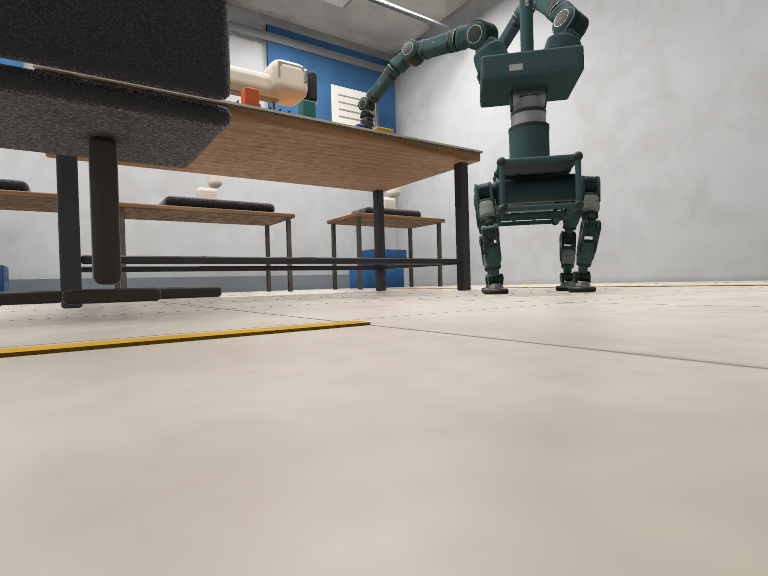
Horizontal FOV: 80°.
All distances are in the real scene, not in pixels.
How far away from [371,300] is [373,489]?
137.6 centimetres

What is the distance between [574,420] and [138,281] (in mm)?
5161

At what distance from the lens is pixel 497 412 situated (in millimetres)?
193

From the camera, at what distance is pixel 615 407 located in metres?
0.20

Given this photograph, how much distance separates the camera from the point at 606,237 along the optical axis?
406.8 cm

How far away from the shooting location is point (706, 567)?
8.7cm

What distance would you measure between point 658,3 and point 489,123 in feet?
6.03

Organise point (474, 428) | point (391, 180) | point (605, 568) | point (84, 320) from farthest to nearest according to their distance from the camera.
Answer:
point (391, 180)
point (84, 320)
point (474, 428)
point (605, 568)

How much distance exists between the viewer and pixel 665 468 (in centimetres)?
13.3

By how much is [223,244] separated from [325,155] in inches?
126.73

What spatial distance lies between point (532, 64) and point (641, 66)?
270.8 cm

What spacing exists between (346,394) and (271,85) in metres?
2.62

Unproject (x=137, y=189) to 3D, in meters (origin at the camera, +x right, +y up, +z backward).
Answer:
(-2.525, 1.009, -4.725)

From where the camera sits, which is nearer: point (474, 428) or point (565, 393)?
point (474, 428)

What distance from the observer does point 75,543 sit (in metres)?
0.10

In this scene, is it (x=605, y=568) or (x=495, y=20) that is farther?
(x=495, y=20)

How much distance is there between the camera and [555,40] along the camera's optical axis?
6.129 feet

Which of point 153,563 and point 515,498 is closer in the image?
point 153,563

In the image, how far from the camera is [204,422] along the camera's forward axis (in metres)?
0.19

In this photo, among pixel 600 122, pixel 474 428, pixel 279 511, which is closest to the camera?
pixel 279 511

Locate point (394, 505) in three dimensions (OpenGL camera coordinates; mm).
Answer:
(3, -54, -115)

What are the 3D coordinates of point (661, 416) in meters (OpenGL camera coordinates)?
(0.109, -0.051, -0.182)

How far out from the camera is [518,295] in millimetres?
1581
